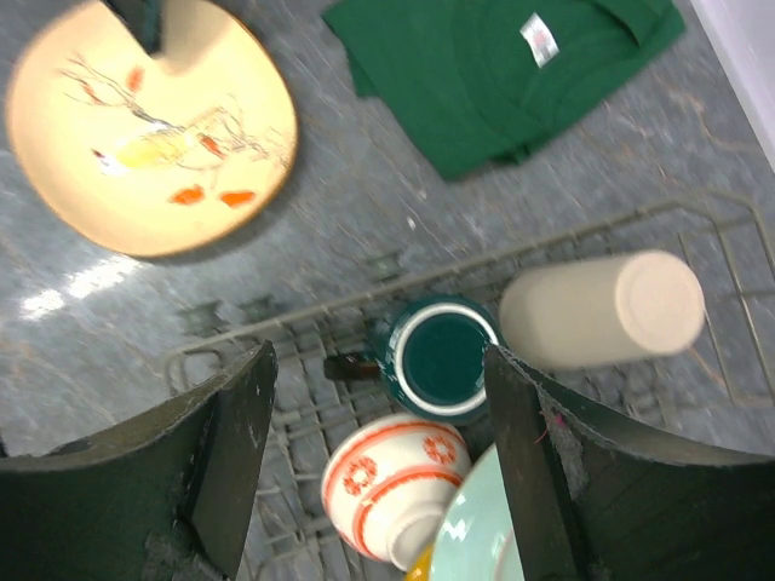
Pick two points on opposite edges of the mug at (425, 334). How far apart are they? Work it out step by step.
True span ≈ 7.2 cm
Opposite edges: (397, 401), (442, 295)
Apparent span = sqrt((442 - 397)^2 + (401 - 295)^2) = 115 px
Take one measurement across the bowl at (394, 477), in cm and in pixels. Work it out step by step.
True span ≈ 8.1 cm
Opposite edges: (335, 453), (444, 509)
Apparent span = sqrt((444 - 335)^2 + (509 - 453)^2) = 123 px
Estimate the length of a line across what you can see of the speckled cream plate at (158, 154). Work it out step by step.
True span ≈ 19.5 cm
Opposite edges: (40, 194), (261, 47)
Apparent span = sqrt((261 - 40)^2 + (194 - 47)^2) = 265 px
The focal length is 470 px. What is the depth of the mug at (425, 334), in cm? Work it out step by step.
Distance = focal length * true span / apparent span = 470 * 7.2 / 115 = 29.4 cm
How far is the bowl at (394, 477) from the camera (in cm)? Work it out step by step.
Distance = focal length * true span / apparent span = 470 * 8.1 / 123 = 31.0 cm
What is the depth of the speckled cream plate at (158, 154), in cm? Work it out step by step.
Distance = focal length * true span / apparent span = 470 * 19.5 / 265 = 34.6 cm
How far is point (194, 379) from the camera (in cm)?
36.6
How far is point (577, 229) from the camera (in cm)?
35.3
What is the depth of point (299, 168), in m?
0.39
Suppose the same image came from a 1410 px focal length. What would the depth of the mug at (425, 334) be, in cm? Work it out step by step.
Distance = focal length * true span / apparent span = 1410 * 7.2 / 115 = 88.3 cm
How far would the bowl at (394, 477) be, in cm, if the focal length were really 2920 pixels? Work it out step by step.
Distance = focal length * true span / apparent span = 2920 * 8.1 / 123 = 192.3 cm
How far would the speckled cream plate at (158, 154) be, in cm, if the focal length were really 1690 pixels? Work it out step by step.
Distance = focal length * true span / apparent span = 1690 * 19.5 / 265 = 124.4 cm
